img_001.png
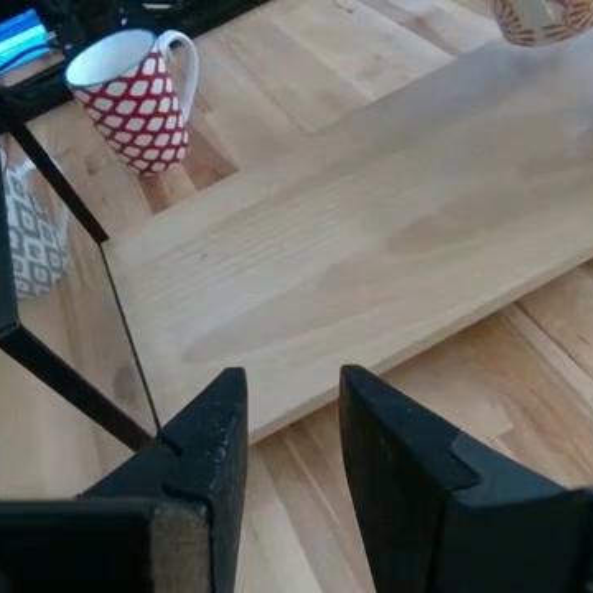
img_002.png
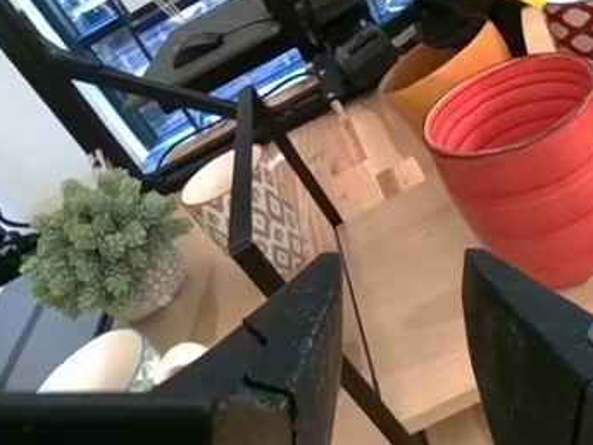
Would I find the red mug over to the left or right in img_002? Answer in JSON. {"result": "right"}
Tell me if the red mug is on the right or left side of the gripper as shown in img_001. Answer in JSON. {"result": "left"}
